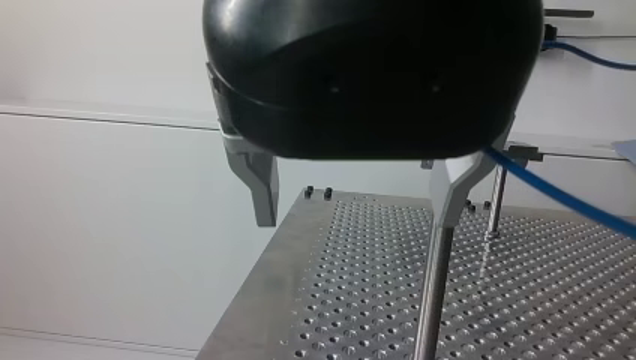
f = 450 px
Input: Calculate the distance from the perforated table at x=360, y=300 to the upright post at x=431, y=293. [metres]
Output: 0.139 m
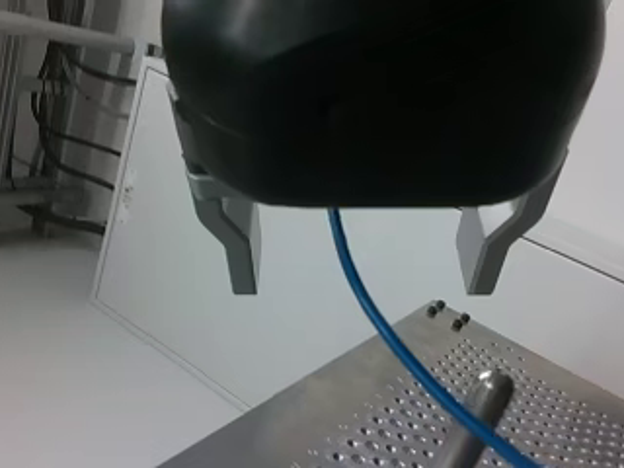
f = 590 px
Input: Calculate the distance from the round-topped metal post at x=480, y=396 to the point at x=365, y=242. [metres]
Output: 1.058 m
